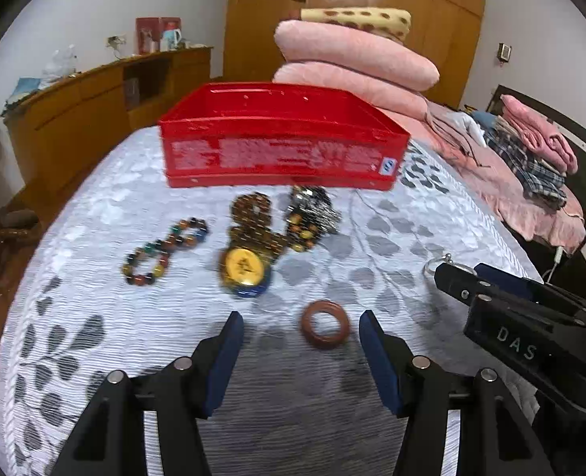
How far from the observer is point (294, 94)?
366mm

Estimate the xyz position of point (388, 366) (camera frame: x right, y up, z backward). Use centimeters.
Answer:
(3.3, -4.4, -7.1)

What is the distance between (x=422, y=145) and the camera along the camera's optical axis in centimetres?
41.1

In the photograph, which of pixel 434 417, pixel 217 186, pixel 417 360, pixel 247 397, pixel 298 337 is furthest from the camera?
pixel 217 186

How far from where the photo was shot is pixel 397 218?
220 mm

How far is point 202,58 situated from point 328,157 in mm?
2703

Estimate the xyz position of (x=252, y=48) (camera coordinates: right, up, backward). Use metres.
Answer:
(-0.634, 2.865, -2.832)

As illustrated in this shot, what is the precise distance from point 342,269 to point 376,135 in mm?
133

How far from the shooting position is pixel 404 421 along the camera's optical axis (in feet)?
0.307

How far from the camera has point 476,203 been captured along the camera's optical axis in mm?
276

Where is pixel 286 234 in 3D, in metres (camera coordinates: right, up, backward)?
(-0.005, 0.003, -0.178)

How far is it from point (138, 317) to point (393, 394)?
0.460ft

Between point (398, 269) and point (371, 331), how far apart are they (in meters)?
0.091

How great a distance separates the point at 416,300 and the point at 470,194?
252 mm

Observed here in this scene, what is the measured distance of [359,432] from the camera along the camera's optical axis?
9.0 cm

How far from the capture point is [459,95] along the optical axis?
7.779 ft

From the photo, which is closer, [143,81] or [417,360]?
[417,360]

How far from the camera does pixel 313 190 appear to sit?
21.6 cm

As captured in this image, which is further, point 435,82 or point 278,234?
point 435,82

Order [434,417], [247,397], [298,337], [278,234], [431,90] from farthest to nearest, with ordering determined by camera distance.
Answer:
[431,90], [278,234], [298,337], [247,397], [434,417]

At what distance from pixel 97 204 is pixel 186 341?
186mm

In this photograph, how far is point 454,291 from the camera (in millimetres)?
126

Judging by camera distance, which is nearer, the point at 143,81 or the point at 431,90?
the point at 143,81
